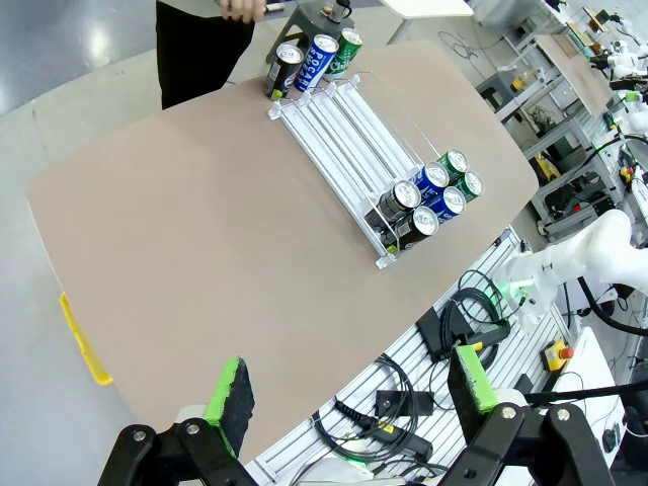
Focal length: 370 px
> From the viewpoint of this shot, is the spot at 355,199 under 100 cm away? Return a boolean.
True
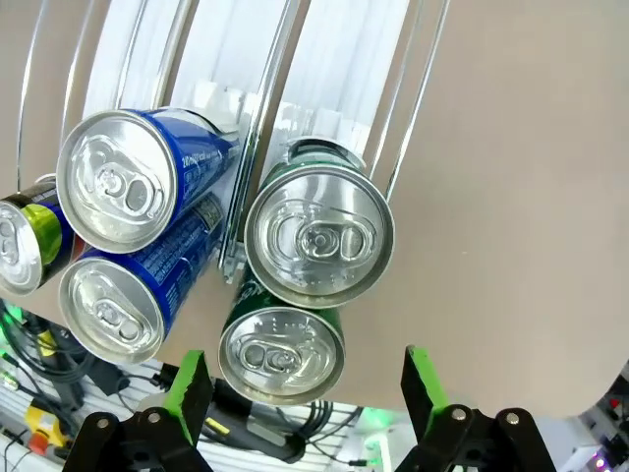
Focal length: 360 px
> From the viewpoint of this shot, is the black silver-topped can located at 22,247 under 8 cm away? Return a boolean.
False
